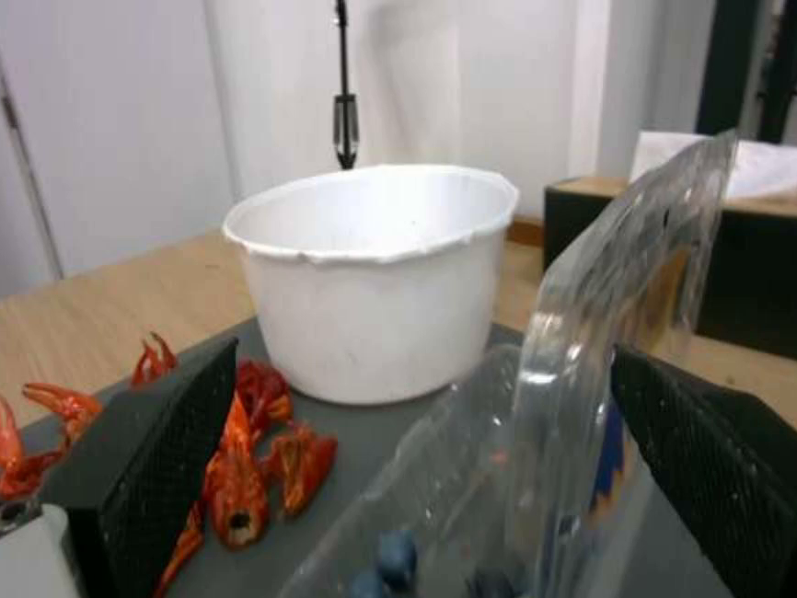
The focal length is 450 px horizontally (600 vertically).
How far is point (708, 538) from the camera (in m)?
0.09
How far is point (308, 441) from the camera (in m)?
0.26
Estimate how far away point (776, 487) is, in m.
0.07
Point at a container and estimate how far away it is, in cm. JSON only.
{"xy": [371, 263], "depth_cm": 25.8}
